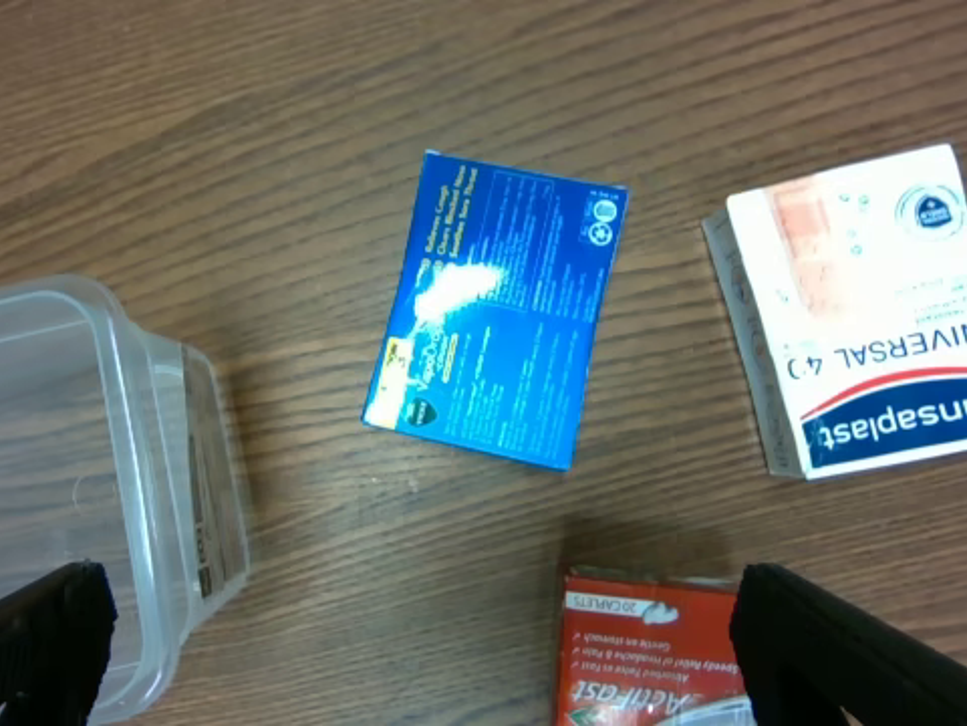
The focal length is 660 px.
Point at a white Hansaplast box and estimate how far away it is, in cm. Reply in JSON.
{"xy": [869, 323], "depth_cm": 23.0}
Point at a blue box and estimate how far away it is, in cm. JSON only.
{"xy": [514, 230], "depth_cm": 25.5}
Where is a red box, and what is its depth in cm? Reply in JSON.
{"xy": [649, 672], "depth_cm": 23.0}
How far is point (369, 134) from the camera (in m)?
0.297
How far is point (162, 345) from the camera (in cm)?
22.6
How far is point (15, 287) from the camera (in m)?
0.197
